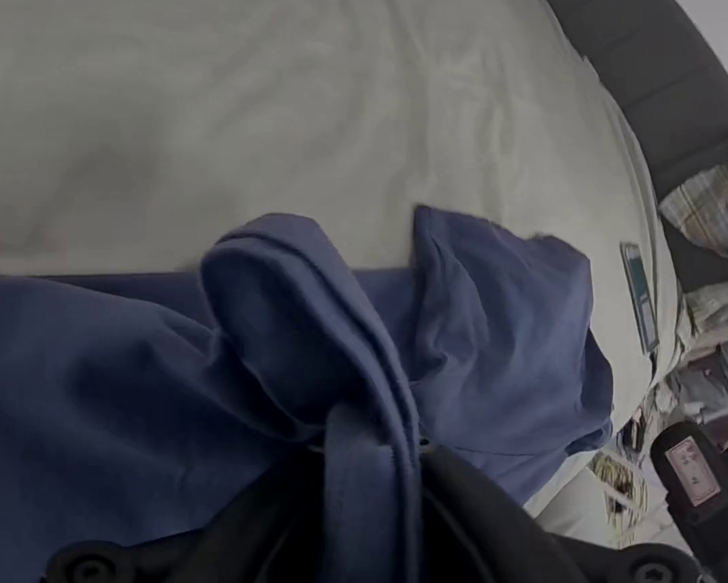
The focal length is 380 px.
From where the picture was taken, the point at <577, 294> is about 26cm away.
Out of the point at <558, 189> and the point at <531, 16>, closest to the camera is the point at <558, 189>.
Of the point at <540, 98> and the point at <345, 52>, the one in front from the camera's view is the point at <345, 52>.
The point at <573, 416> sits 24cm from the camera.
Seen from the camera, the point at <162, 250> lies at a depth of 14cm.
